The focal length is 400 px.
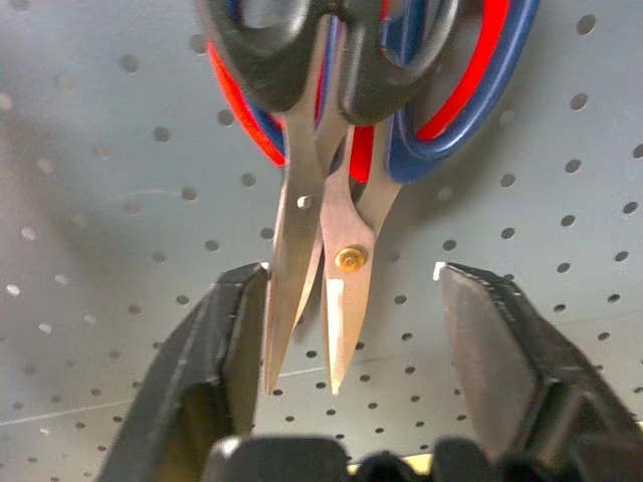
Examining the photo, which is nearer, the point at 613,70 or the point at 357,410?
the point at 613,70

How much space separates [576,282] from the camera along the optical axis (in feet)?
0.59

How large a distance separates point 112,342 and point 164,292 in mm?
44

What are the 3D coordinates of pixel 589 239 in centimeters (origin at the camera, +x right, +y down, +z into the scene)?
(11.5, -0.2, 16.7)

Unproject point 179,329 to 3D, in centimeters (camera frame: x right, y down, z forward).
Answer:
(-2.7, 1.6, 7.5)

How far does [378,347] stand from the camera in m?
0.20

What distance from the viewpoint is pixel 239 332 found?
75mm

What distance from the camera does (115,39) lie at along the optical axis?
0.12 m

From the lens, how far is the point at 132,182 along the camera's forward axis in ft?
0.47

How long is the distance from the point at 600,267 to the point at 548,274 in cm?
2.4

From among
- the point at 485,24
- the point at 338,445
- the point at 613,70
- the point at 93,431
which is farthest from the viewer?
the point at 93,431

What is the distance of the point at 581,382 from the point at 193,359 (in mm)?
65

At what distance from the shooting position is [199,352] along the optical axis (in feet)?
0.23

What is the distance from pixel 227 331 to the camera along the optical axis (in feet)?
0.24

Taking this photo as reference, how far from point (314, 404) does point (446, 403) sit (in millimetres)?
76

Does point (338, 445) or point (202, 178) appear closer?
point (338, 445)

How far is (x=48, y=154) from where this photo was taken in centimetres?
13.7
